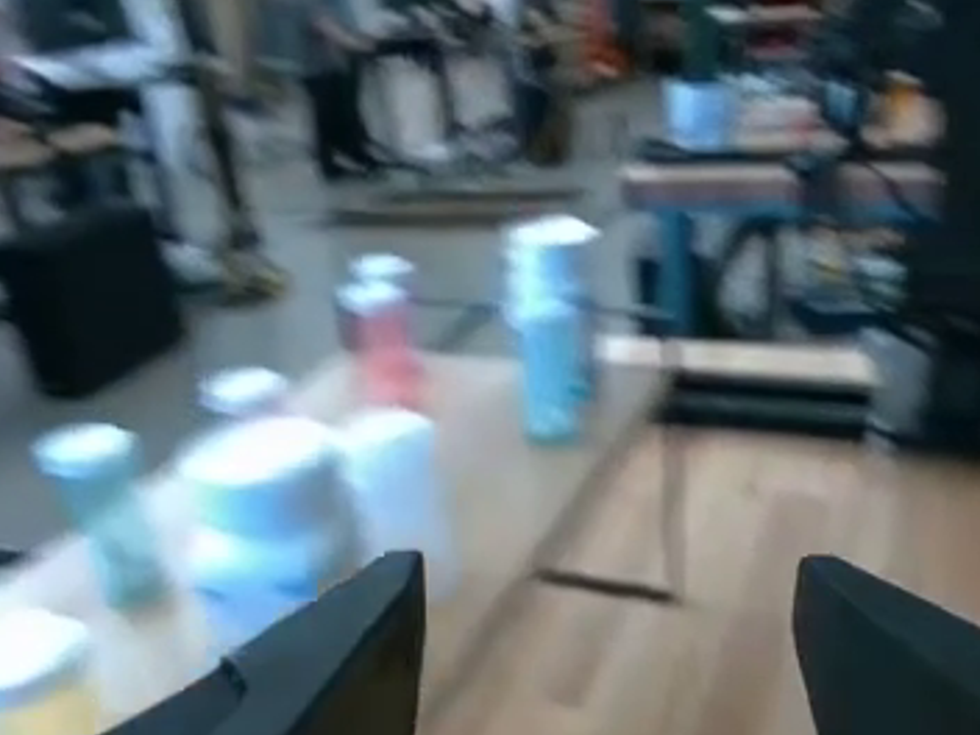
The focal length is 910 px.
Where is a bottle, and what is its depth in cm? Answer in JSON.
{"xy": [84, 452], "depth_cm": 30.1}
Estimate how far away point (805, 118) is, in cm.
187.3
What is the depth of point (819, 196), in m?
1.578
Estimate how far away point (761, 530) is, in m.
0.594
